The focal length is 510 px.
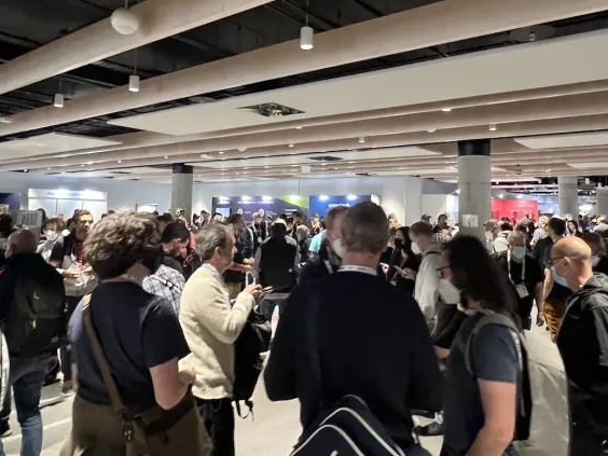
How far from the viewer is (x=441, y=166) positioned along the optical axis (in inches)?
644

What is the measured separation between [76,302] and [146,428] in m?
4.50

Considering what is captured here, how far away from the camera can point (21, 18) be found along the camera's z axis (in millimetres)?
5616

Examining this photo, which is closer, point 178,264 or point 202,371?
point 202,371

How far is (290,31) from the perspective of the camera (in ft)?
19.3

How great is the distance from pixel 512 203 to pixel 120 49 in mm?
21544

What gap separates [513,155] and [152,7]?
10.5 m

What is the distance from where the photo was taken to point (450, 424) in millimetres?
1867

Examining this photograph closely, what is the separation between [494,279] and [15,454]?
3.58 metres

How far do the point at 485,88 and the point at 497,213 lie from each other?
17.4 m

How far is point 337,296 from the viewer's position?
1560mm

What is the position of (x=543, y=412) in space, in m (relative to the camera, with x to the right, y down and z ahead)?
(0.90, 0.67, 1.92)

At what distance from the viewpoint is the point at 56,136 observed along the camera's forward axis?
1122cm

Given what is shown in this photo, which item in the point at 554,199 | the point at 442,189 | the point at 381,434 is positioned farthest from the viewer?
the point at 554,199

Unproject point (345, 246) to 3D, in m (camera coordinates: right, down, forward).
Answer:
(0.14, 0.05, 1.65)

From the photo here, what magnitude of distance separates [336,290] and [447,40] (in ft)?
10.8

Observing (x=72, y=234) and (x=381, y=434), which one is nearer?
(x=381, y=434)

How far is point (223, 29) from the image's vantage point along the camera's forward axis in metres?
5.98

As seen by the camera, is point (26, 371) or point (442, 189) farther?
point (442, 189)

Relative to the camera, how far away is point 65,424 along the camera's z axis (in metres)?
4.33

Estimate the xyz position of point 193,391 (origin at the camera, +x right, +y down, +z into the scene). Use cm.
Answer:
(-47, 70, 237)

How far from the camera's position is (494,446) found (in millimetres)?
1688

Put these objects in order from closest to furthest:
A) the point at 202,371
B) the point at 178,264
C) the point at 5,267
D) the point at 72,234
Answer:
1. the point at 202,371
2. the point at 5,267
3. the point at 178,264
4. the point at 72,234
